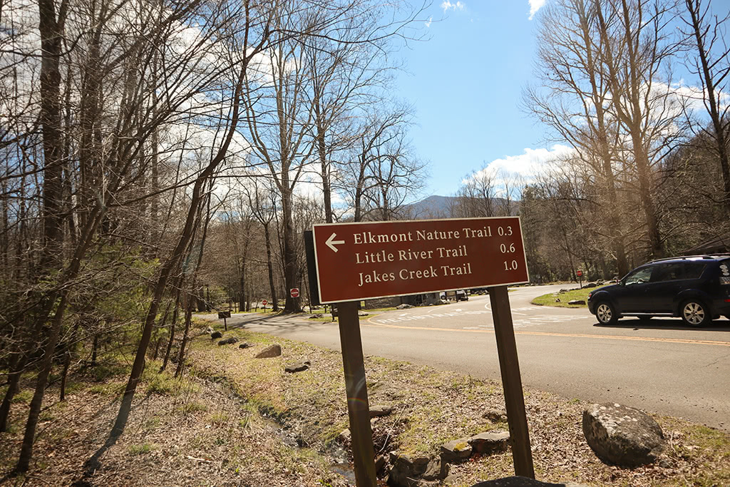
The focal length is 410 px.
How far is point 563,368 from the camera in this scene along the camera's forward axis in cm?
768

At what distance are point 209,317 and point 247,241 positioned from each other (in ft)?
23.2

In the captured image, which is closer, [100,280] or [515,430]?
[515,430]

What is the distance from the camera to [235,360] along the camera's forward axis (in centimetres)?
1356

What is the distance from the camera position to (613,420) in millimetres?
4254

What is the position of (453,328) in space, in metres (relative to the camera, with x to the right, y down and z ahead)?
(3.23, 3.12, 14.97)

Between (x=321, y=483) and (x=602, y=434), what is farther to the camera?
(x=321, y=483)

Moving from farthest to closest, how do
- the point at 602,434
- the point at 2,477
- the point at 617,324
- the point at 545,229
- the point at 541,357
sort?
the point at 545,229
the point at 617,324
the point at 541,357
the point at 2,477
the point at 602,434

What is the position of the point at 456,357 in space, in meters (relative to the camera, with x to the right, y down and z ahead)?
(2.19, 2.73, 9.75)

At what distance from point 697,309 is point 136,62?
492 inches

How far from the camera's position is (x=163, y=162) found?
588 centimetres

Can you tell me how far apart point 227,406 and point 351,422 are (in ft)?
22.7

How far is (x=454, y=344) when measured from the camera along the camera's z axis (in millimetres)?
11602

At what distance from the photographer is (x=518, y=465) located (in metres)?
3.50

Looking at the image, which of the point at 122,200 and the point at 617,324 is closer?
the point at 122,200

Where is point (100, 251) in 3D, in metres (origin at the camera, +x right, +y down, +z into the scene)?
(-4.85, 0.14, 7.46)

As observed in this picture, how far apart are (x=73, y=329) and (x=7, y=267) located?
1.27 meters

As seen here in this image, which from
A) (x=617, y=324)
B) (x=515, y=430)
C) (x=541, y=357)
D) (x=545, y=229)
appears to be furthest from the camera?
(x=545, y=229)

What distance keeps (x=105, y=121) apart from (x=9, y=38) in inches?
45.4

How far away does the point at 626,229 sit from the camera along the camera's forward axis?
20.0m

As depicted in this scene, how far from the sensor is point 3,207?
5.48 metres

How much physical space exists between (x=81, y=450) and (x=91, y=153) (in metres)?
4.72

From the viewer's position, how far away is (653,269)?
10.9 meters
